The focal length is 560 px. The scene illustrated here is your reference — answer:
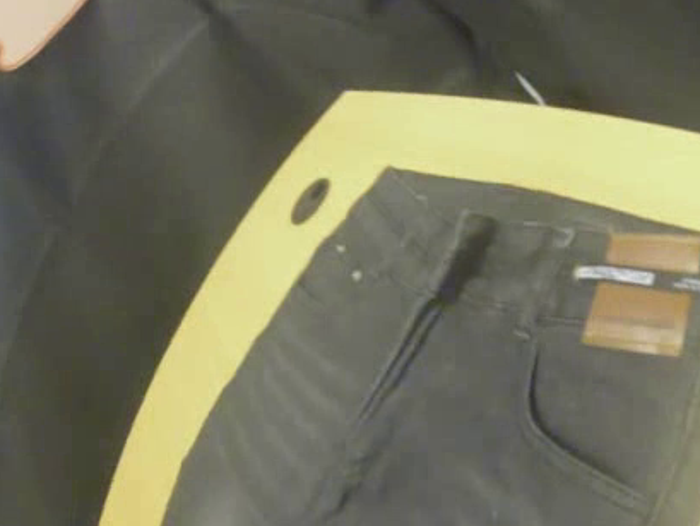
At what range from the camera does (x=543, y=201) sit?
0.29 m

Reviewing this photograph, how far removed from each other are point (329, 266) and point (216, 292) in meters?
0.26

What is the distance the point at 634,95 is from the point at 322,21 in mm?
474

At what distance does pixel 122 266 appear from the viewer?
0.73 m

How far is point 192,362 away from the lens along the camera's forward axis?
23.87 inches

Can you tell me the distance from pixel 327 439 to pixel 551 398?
6.39 inches

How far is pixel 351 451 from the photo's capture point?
0.976ft

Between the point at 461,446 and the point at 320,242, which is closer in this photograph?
the point at 461,446

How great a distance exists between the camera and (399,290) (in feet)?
1.12

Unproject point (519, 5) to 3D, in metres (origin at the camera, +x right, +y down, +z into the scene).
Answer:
(0.189, -0.419, 0.663)

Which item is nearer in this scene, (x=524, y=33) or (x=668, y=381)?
(x=668, y=381)

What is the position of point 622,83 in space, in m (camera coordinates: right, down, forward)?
(0.356, -0.314, 0.677)

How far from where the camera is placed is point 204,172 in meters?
0.75

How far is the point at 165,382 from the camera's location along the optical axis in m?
0.66

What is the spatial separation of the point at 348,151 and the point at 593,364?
41.5 centimetres

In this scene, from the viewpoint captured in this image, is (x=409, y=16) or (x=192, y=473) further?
(x=409, y=16)

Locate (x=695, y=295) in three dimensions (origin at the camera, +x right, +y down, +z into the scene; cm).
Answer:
(14.4, 1.1, 19.4)

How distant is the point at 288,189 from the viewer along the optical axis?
63.7 centimetres

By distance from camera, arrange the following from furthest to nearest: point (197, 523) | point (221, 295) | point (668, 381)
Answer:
point (221, 295) → point (197, 523) → point (668, 381)

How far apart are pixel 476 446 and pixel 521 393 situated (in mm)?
36

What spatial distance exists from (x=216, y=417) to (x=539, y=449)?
13.49 inches

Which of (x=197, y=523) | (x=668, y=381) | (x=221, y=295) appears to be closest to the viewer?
(x=668, y=381)

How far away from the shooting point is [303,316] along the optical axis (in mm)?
429
